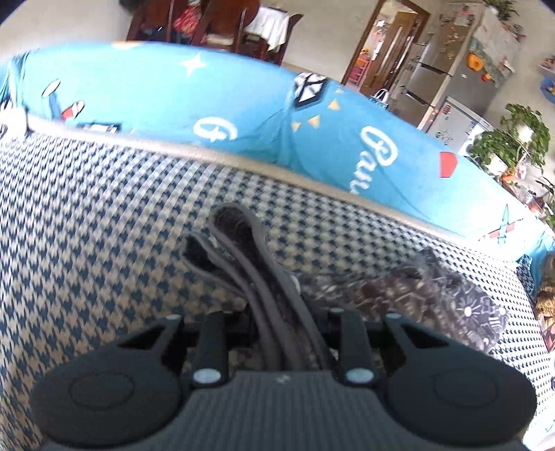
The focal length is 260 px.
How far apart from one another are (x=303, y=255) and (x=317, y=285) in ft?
0.203

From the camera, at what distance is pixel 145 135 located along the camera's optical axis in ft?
1.289

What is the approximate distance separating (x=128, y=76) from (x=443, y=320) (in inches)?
24.88

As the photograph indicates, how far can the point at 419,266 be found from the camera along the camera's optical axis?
309 millimetres

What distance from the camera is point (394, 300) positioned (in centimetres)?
27.2

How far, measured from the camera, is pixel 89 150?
1.095ft

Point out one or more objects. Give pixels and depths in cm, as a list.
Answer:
- steel refrigerator (447, 76): 151.7 cm
- blue-and-beige houndstooth cushion (86, 225): 25.8 cm
- grey patterned fleece garment (426, 295): 28.6 cm
- turquoise printed sheet (156, 90): 35.8 cm

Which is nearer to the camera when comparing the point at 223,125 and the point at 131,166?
the point at 131,166

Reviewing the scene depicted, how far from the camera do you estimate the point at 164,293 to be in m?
0.249

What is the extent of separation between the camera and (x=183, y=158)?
39.7 centimetres

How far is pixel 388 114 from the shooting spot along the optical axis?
1.363 ft

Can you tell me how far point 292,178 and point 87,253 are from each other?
0.335 meters

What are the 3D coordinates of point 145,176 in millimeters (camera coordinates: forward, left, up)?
(340, 207, 95)

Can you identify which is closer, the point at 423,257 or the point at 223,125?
the point at 423,257

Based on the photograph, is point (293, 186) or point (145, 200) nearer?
point (145, 200)

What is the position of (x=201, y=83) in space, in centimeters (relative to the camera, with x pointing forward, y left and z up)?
(36.2, 13.8, 26.2)

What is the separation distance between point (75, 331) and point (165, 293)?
0.111 metres

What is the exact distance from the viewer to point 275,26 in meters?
1.328
